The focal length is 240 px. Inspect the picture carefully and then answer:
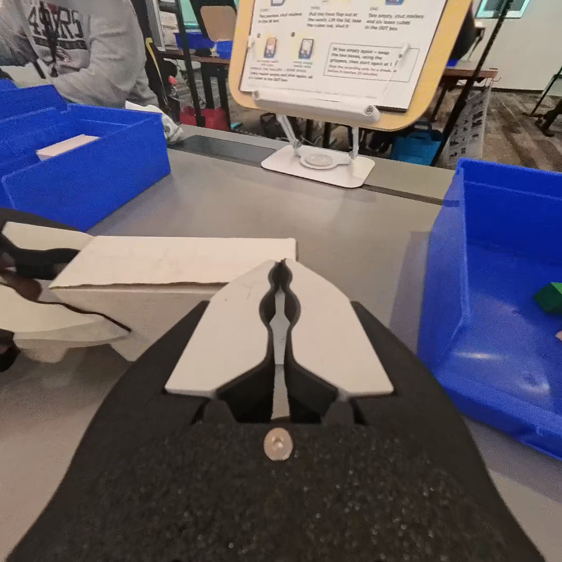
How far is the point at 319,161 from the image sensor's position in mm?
521

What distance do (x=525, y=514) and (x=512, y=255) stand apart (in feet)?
0.983

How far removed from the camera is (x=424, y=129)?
197.5cm

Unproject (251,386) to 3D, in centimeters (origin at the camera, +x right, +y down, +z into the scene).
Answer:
(-0.9, 3.1, 6.9)

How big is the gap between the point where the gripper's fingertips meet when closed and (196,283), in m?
0.052

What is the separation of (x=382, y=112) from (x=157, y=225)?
0.384 meters

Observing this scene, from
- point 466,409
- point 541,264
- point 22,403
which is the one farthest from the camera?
point 541,264

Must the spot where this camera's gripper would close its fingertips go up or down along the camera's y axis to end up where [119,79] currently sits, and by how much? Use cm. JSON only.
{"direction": "up", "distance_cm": 75.2}

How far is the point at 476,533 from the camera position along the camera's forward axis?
0.127 feet

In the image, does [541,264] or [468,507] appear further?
[541,264]

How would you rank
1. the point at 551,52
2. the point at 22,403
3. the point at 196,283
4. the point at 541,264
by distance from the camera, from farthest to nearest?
the point at 551,52, the point at 541,264, the point at 22,403, the point at 196,283

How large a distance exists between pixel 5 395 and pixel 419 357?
36.1cm

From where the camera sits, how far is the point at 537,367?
0.220 meters

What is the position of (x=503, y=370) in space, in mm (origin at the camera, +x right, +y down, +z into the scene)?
(206, 82, 218)

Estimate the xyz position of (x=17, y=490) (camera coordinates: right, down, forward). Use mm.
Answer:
(-177, 140, 158)

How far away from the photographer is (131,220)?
374 millimetres

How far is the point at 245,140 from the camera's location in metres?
0.643

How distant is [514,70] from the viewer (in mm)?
4074

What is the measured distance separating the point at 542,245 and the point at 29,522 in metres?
0.568

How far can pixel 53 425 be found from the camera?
184 millimetres

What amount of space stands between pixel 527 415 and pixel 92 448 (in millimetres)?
223

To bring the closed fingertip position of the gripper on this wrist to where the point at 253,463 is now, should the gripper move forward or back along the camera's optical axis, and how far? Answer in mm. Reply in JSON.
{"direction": "back", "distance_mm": 97}

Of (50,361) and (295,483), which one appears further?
(50,361)

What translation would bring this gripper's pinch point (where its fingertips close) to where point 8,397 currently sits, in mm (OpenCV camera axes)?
(-227, 107, 54)

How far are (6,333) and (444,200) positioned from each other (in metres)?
0.442

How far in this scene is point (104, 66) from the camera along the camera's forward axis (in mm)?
855

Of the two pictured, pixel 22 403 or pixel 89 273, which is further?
pixel 22 403
